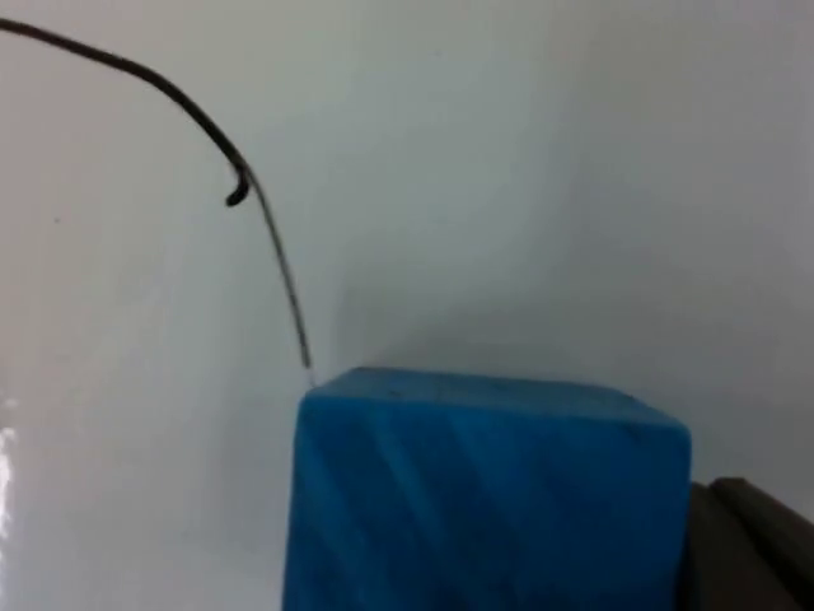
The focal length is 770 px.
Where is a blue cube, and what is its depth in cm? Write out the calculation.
Pixel: (490, 490)
Endpoints: (291, 489), (689, 489)
Apparent span = 689 - 291 = 398 px
Real span ≈ 5.0 cm
Depth = focal length × real span / apparent span = 770 × 5.0 / 398 = 9.7 cm
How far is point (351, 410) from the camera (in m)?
0.101
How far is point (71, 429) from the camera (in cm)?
15.9
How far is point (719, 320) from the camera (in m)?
0.147
